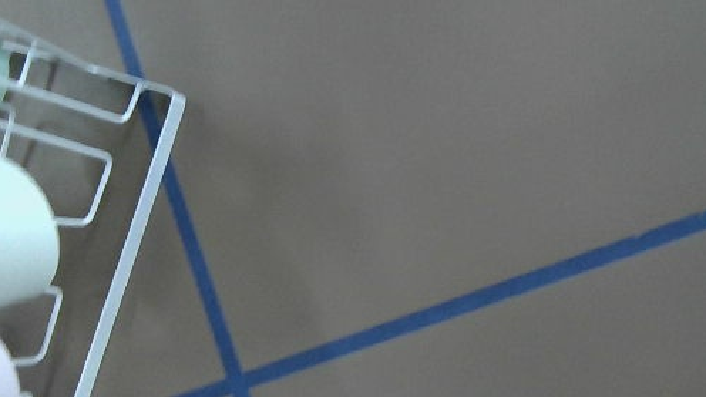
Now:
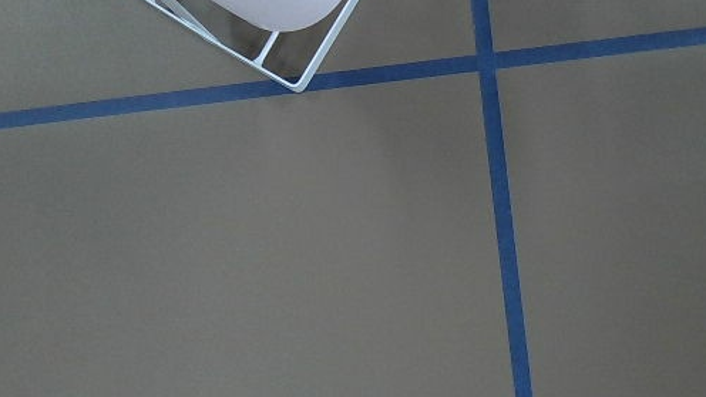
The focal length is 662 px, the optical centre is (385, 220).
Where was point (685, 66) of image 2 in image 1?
[432, 347]
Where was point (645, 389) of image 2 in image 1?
out of view
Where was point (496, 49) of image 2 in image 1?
[244, 368]
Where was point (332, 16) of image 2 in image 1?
[84, 369]
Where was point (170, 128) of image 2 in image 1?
out of view
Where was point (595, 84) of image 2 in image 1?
[347, 385]
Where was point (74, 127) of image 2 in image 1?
out of view
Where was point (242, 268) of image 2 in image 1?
out of view
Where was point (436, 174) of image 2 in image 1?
out of view
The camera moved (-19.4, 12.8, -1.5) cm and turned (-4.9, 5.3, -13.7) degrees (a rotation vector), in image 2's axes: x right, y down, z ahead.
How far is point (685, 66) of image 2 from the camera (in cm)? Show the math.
Match in image 1: (432, 347)
Lens distortion: small
Corrected for the turn = (432, 347) rotated by (4.9, -5.3, 13.7) degrees = (347, 290)
Shift in x = 347 - 685 = -338 px
Pixels from centre = 347 - 385 = -38 px
Depth = (focal length * move right - pixels from centre * move ahead) / shift = (662 * (-19.4) - (-38) * (-1.5)) / (-338) = (-12842.8 - 57) / (-338) = -12899.8 / (-338) = 38.2 cm
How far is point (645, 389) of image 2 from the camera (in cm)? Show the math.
Match in image 1: out of view, so can't triangulate
Estimated depth ≈ 37.8 cm
